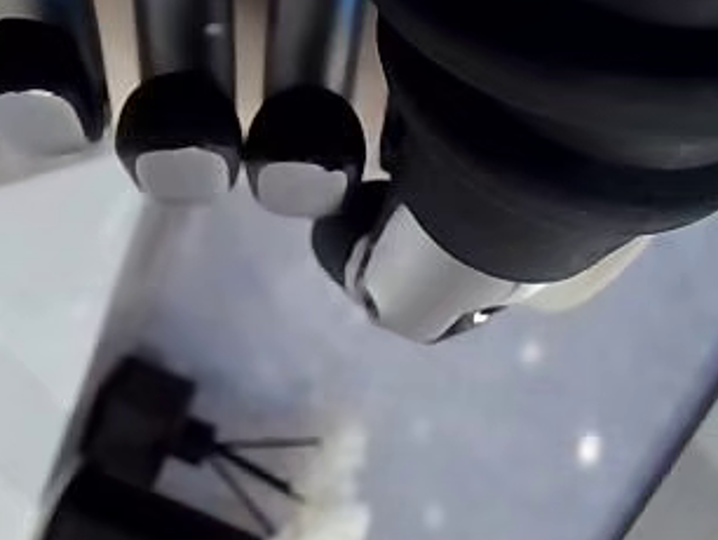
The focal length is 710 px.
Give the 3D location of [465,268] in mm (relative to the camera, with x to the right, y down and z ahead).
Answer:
(14, 0, 96)

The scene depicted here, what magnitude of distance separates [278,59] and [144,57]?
23 millimetres

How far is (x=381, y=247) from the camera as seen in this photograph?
10.9cm

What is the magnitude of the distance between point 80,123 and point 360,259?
49 mm

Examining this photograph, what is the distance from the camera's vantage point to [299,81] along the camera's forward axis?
0.384 ft

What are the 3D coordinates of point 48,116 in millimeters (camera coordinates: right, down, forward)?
(-47, -23, 102)

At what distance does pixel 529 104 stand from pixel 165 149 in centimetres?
6.5

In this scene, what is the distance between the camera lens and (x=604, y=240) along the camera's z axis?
8.3cm

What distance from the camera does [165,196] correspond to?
4.62 inches

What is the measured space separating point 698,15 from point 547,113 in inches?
0.50

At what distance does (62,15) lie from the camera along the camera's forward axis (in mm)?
102

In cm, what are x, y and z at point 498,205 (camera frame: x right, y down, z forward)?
(1.5, -0.7, 7.8)

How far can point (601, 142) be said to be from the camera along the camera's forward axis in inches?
2.58

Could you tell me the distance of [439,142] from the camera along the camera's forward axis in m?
0.075

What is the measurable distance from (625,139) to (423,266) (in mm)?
41

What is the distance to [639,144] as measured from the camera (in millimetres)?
64

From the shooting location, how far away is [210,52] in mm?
114
